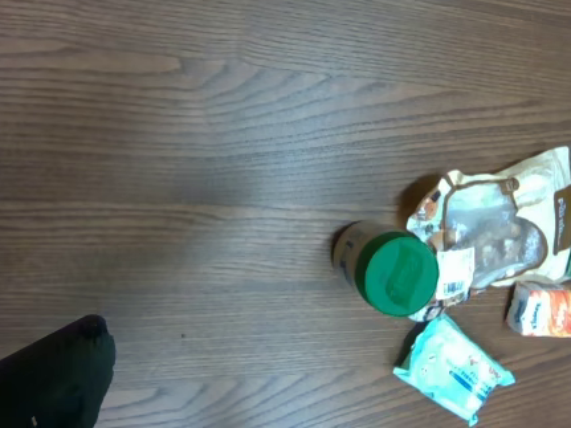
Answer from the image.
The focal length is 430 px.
(1) Which is farther out, the dark green lid or the packet seen at (449, 369)?
Solution: the packet
(2) Give me the width of the dark green lid, please. Use m.
Solution: approximately 0.067 metres
